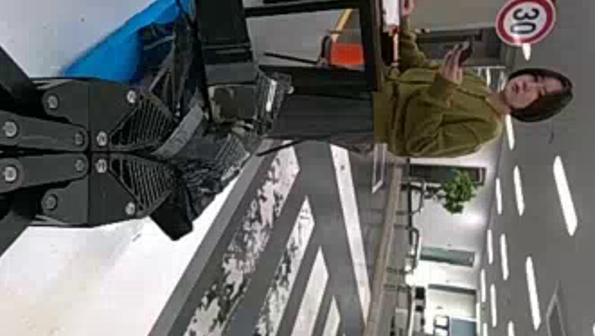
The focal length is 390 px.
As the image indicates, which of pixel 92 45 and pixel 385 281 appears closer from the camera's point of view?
pixel 92 45

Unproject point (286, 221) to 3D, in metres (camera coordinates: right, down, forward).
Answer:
(-0.085, 0.426, 3.135)

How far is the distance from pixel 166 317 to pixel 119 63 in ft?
5.389

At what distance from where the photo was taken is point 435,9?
5.824 metres

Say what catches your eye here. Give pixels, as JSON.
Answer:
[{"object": "crinkly black plastic packet", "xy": [213, 168]}]

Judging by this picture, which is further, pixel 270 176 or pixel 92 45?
pixel 270 176

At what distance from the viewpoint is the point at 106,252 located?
53.5 cm

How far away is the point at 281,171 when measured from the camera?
9.777 ft

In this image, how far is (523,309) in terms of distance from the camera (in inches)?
267.00

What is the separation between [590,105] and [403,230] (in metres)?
4.783

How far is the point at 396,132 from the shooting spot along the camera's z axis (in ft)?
5.441

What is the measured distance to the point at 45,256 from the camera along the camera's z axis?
0.453 m

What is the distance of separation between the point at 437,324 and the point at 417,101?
283.64 inches

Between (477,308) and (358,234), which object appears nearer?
(358,234)

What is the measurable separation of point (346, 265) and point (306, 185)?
1.969 m

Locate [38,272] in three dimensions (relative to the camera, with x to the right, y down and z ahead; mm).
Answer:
(-293, 118, 447)

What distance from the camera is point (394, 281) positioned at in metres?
8.016

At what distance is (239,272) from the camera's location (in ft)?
8.086
